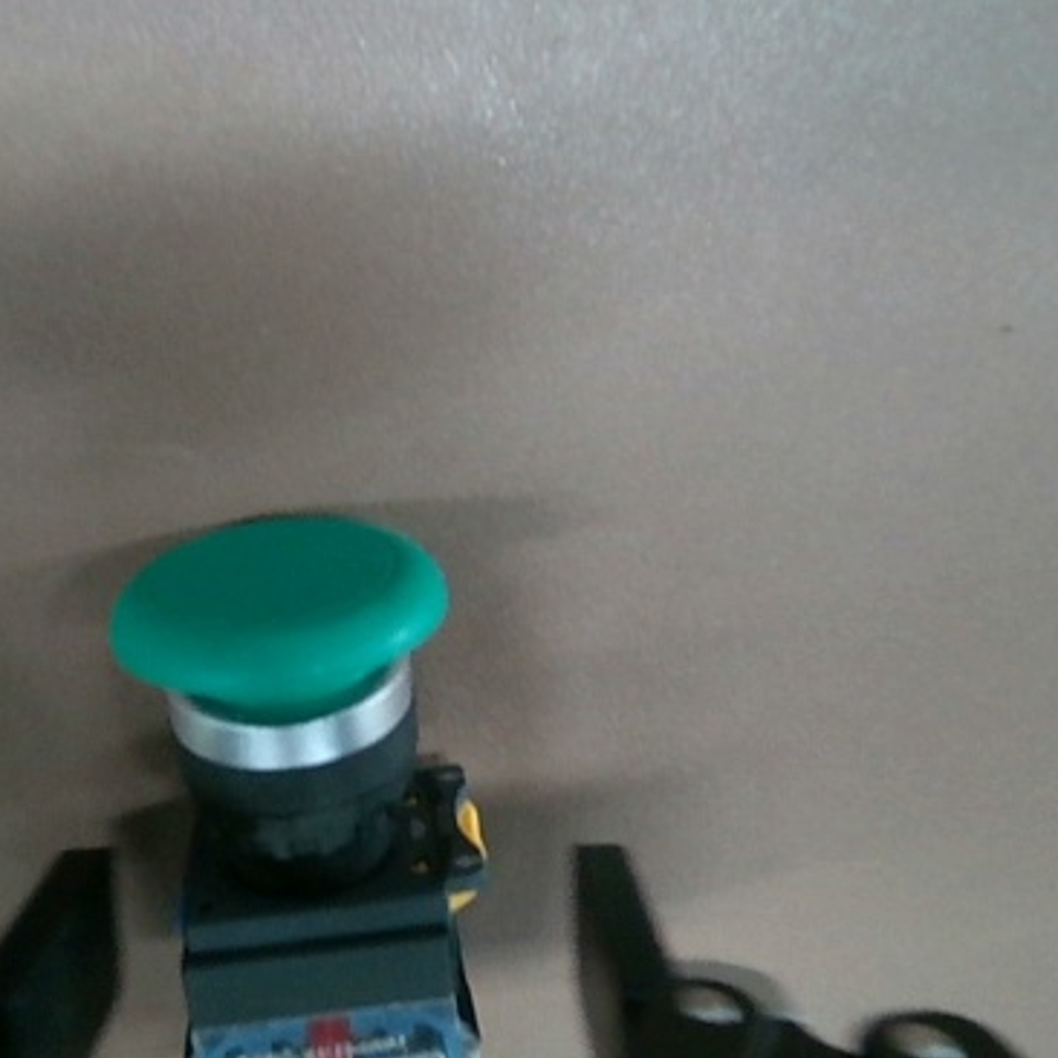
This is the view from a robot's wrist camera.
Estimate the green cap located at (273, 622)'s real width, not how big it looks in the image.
3.8 centimeters
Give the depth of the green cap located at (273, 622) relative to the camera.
12.6 centimeters
